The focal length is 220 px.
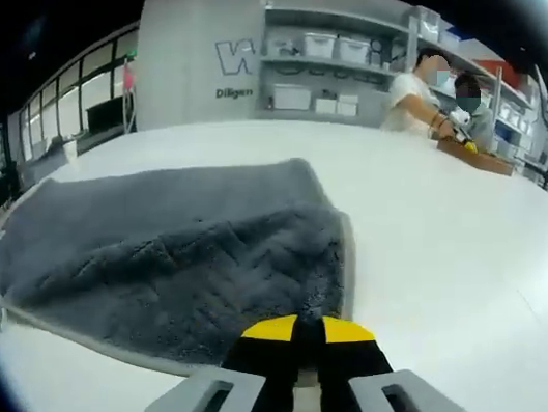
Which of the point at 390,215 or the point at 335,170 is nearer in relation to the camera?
the point at 390,215

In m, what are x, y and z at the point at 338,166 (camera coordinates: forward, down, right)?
(0.380, -0.072, 0.114)

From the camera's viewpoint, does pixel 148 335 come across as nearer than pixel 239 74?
Yes

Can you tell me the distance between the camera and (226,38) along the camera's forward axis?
2055mm

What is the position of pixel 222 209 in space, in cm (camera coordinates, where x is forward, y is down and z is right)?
(22.5, 0.3, -5.4)

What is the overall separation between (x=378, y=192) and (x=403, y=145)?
50.0 cm

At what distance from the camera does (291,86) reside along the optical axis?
2011 mm

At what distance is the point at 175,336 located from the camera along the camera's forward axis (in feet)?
0.327

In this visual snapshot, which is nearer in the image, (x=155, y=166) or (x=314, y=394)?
(x=314, y=394)

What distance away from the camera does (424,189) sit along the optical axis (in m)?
0.304

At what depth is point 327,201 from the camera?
0.792 ft

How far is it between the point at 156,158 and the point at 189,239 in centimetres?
40.4

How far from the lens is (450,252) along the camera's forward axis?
0.540ft

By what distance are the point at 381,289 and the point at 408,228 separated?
102mm

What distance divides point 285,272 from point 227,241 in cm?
4.6

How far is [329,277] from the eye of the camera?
0.127 metres

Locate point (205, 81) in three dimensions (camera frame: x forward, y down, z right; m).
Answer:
(2.300, -1.524, -0.881)

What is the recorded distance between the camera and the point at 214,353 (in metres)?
0.094

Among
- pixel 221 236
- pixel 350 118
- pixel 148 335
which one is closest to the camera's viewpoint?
pixel 148 335

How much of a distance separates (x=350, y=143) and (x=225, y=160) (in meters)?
0.359

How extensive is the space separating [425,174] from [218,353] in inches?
18.28

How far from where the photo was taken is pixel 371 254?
172 millimetres

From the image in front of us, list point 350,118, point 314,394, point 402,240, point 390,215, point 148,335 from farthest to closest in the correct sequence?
point 350,118 → point 390,215 → point 402,240 → point 148,335 → point 314,394
